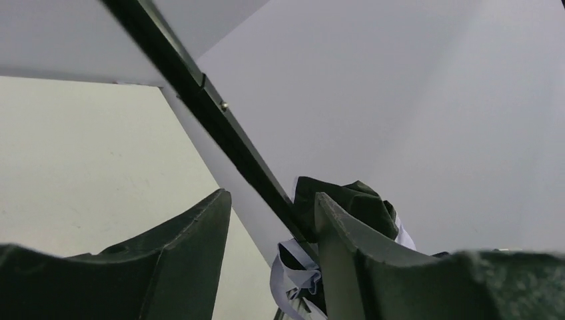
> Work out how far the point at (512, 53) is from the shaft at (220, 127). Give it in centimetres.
Roughly 83.3 cm in a straight line.
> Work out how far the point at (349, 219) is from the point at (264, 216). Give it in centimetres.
Roughly 79.1 cm in a straight line.
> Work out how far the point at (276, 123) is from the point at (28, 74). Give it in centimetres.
Roughly 53.7 cm in a straight line.
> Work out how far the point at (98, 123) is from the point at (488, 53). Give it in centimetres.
Roughly 88.1 cm in a straight line.
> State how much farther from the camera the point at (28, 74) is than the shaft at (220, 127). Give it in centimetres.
The point at (28, 74) sits 41.7 cm further back.
